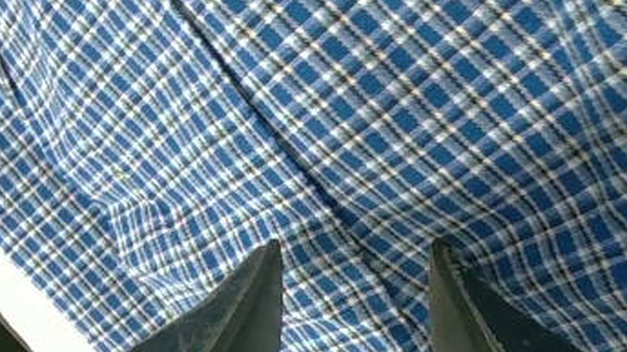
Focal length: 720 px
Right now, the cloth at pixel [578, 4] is three inches from the gripper tips.
